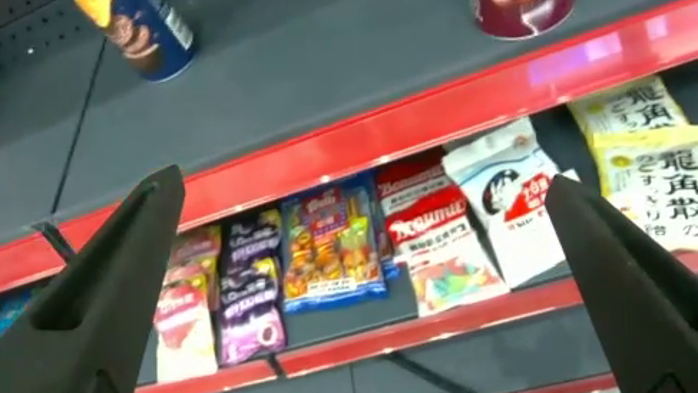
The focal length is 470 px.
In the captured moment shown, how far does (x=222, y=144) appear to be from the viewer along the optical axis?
0.362 metres

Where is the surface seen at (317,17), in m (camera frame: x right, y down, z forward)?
(-0.028, -0.156, 0.415)

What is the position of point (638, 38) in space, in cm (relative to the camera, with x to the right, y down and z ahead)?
(18.0, -9.8, 30.1)

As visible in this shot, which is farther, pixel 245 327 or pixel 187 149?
pixel 245 327

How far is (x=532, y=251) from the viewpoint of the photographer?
0.636m

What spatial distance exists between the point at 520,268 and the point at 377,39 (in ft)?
1.326

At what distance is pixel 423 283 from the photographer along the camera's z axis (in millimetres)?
664

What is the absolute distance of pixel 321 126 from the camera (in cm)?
33.8

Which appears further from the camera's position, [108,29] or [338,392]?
[338,392]

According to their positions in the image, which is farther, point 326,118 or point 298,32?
point 298,32

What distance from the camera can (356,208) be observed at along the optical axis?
2.461 ft

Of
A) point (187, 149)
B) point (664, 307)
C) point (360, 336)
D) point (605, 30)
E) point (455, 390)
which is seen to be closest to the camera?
point (664, 307)

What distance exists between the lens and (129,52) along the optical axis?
1.409ft

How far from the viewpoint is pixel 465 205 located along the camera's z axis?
67.5 cm

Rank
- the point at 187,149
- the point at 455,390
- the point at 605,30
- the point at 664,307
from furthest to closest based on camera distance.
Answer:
the point at 455,390, the point at 187,149, the point at 605,30, the point at 664,307

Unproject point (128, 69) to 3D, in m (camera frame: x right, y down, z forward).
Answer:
(-0.232, -0.133, 0.490)

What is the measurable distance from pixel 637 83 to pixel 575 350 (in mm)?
513

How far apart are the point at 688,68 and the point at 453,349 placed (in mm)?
648

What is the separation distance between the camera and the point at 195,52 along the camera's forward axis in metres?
0.453

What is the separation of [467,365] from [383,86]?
0.798 metres

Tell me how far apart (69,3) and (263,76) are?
33.0cm

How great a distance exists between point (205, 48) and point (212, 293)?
44.7 centimetres

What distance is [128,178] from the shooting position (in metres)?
0.380
